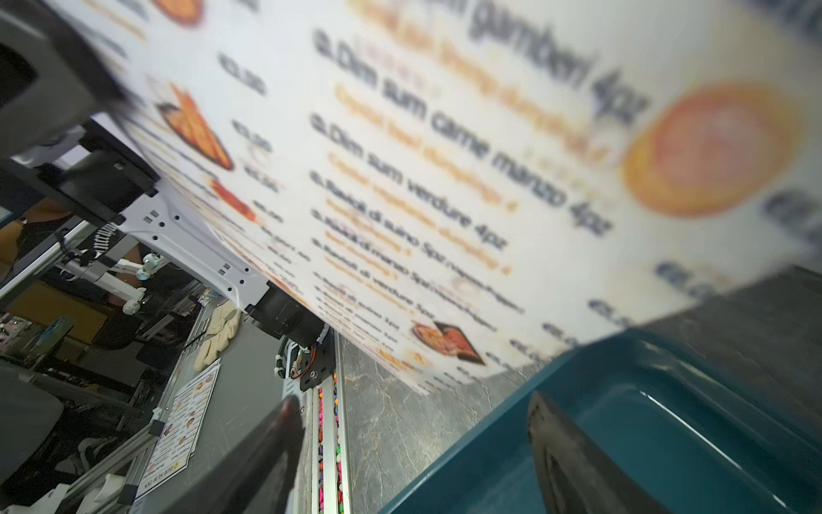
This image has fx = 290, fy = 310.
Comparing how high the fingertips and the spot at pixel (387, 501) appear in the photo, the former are higher.
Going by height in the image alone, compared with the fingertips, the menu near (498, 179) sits higher.
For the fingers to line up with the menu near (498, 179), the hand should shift 0.6 inches to the right.
